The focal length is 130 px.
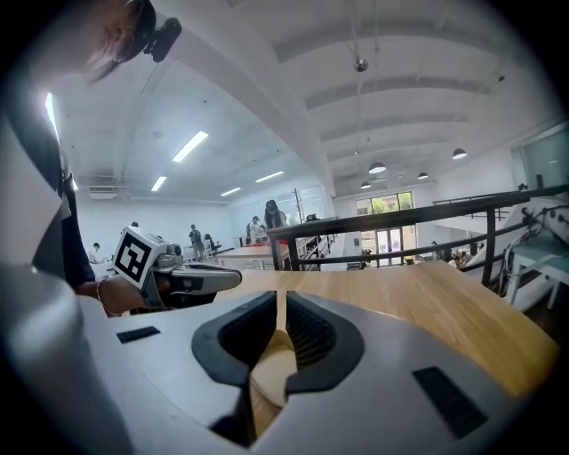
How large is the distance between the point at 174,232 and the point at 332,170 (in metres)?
7.54

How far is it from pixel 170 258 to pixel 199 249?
18.837 feet

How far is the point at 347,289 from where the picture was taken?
47.2 cm

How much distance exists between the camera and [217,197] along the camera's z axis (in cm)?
655.3

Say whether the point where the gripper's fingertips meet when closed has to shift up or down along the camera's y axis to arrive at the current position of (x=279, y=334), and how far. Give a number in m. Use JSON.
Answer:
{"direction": "down", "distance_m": 0.195}

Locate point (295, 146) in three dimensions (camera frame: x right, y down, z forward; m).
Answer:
(0.203, -1.235, 1.897)

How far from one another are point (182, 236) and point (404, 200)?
10.24 meters

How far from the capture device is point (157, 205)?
4.36 m

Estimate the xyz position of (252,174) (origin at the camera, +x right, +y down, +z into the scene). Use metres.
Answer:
(-1.326, -2.319, 5.770)

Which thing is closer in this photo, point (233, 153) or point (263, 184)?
point (233, 153)

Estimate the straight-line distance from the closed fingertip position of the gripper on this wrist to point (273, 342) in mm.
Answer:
259

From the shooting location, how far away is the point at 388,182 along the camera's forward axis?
16.781 ft

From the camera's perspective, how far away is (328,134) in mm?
3661

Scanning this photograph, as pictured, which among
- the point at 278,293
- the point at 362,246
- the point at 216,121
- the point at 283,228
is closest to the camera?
the point at 278,293

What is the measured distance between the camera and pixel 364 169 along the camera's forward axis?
226.78 inches

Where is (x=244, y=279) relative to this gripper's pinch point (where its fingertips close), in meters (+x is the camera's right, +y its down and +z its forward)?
(-0.221, 0.265, 0.650)

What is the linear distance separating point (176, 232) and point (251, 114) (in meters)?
5.29

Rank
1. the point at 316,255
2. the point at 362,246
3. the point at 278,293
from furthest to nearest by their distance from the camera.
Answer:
the point at 362,246, the point at 316,255, the point at 278,293

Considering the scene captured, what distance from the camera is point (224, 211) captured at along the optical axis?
6.96 meters

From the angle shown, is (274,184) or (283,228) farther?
(274,184)

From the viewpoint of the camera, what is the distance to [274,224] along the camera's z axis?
2.26m

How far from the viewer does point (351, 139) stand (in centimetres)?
366.4

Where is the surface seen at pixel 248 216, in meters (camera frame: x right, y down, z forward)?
(-1.653, -0.476, 6.440)

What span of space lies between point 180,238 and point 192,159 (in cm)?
333.7

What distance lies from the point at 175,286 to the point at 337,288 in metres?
0.54

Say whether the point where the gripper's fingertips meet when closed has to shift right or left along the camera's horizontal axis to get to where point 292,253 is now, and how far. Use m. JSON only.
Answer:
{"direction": "right", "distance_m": 0.078}

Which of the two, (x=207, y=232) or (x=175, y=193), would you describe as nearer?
(x=175, y=193)
